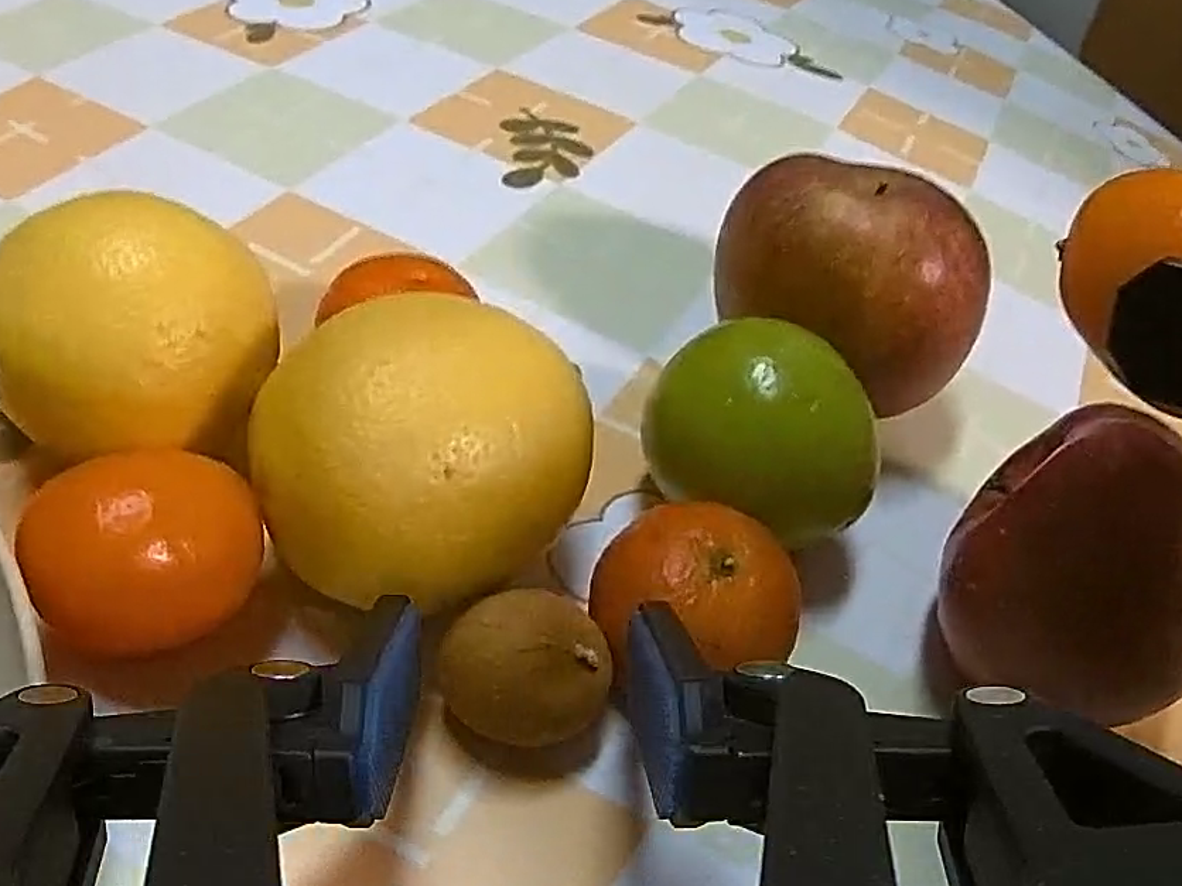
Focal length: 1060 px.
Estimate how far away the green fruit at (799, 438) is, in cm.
21.6
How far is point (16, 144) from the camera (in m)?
0.290
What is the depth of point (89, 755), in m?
0.092
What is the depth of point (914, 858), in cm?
16.4
